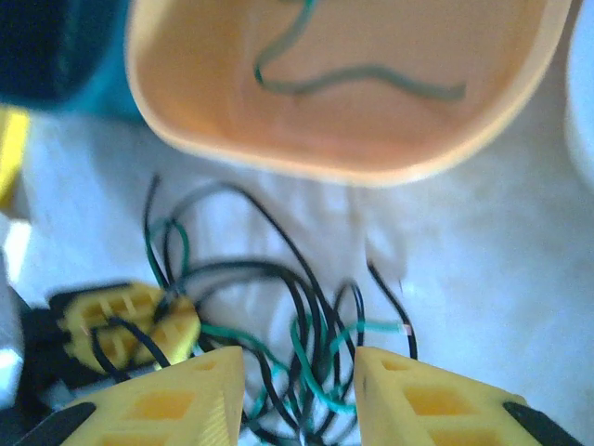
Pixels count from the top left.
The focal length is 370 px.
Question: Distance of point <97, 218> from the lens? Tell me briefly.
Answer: The depth of point <97, 218> is 10.4 inches.

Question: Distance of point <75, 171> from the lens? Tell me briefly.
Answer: Measured from the camera, point <75, 171> is 10.9 inches away.

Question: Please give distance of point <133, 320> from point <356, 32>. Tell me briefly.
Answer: The distance of point <133, 320> from point <356, 32> is about 7.2 inches.

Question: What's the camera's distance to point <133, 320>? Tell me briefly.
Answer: The distance between the lens and point <133, 320> is 7.2 inches.

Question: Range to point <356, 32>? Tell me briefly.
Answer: The range from the camera to point <356, 32> is 7.1 inches.

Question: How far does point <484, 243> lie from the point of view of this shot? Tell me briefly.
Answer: From where the picture was taken, point <484, 243> is about 6.2 inches away.

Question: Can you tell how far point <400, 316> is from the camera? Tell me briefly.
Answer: The z-distance from the camera to point <400, 316> is 6.7 inches.

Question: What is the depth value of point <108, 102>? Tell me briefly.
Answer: Relative to the camera, point <108, 102> sits at a depth of 7.3 inches.

